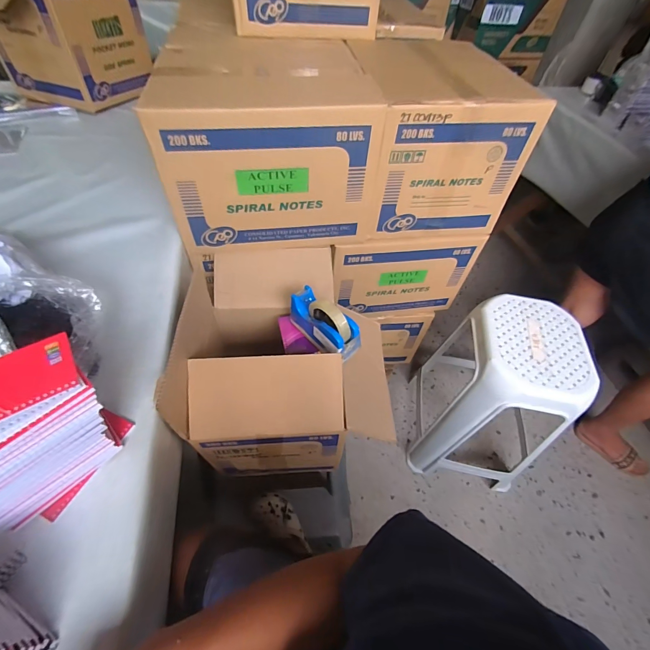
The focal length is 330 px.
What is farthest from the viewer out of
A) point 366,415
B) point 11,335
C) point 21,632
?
point 366,415

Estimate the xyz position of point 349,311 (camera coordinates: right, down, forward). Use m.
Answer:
(0.057, -0.031, 0.795)

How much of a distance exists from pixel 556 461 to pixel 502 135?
117.2 cm

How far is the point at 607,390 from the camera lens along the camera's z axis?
1.37m

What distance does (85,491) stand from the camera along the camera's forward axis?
410 mm

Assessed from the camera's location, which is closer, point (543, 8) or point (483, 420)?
point (483, 420)

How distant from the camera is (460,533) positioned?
3.568ft

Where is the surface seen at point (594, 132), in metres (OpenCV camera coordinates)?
(0.973, -0.696, 1.202)

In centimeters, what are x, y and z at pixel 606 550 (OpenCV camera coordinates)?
(90.6, 72.7, 107.3)

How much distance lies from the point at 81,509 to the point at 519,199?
195.7 cm

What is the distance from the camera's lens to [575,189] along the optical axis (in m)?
1.36

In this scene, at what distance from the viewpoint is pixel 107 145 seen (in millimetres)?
946

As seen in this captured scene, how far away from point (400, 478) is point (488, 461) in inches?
13.52

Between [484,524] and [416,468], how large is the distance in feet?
0.87

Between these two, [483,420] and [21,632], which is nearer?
[21,632]

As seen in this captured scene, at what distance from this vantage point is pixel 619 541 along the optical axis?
42.82 inches

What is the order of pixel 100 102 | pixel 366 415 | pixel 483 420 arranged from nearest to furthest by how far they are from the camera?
pixel 366 415
pixel 483 420
pixel 100 102

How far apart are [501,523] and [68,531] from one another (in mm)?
1217

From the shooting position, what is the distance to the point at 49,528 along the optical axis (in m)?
0.39

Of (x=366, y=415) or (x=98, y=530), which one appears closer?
(x=98, y=530)

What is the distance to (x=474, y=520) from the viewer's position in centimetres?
110.8

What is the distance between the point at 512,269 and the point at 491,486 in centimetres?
116.2

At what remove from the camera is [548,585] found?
999 millimetres
